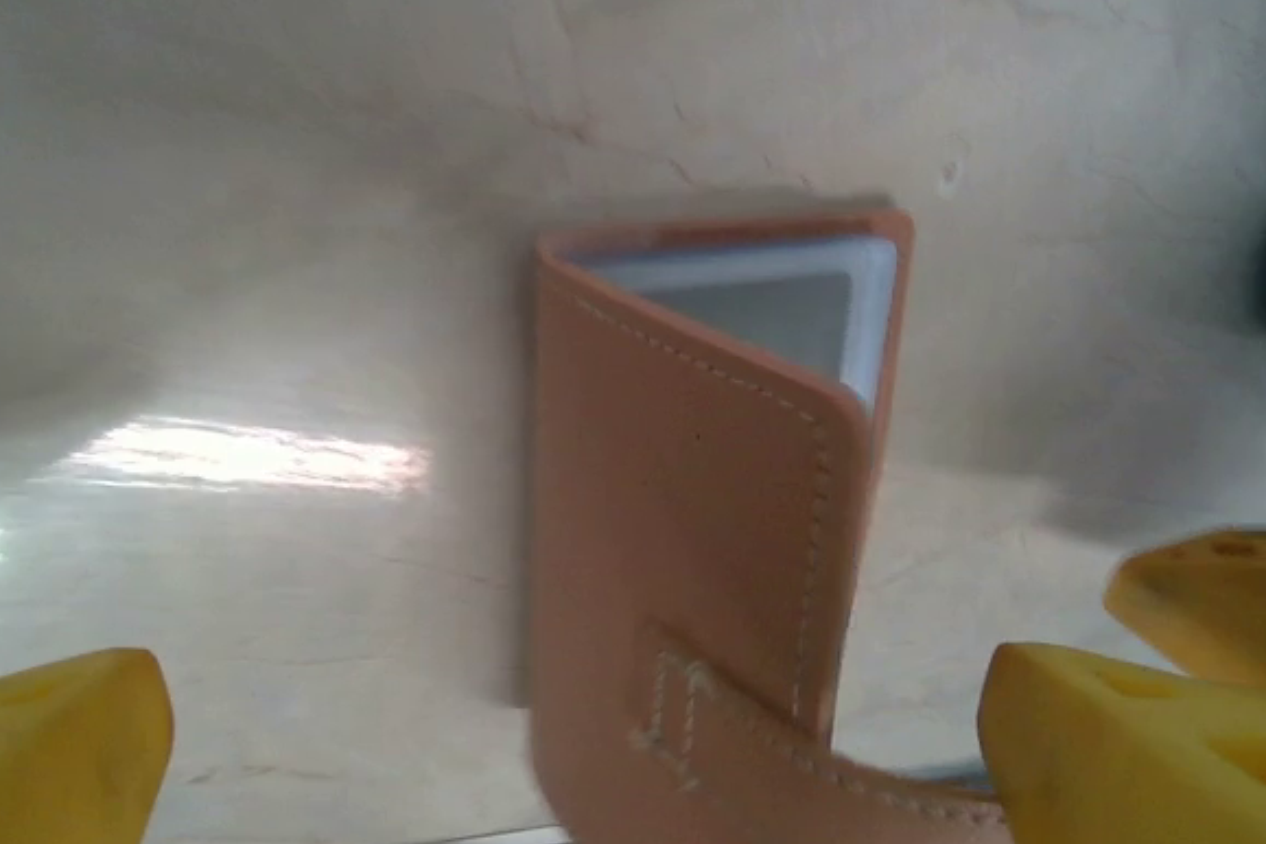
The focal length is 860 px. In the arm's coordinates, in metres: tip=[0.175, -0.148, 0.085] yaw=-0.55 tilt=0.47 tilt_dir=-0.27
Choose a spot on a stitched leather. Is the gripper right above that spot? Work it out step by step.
Stitched leather: at (705, 473)
Going straight down, the gripper lands at: (399, 457)
Error right in the image ≈ 0.022 m
Error up in the image ≈ 0.017 m
Image right, in the arm's axes = (cos(yaw), sin(yaw)) = (cos(-0.55), sin(-0.55)) = (0.853, -0.523)
Image up, in the arm's axes = (-sin(yaw), cos(yaw)) = (0.523, 0.853)
Move = error right × image right + error up × image up = 0.022 × (0.853, -0.523) + 0.017 × (0.523, 0.853) = (0.028, 0.003) m
Target = tip + move = (0.175, -0.148) + (0.028, 0.003) = (0.203, -0.145) m
Distance to move = √(0.028² + 0.003²) = 0.028 m
Lined up (within 0.02 m)? 0.028 ≥ 0.02, so no
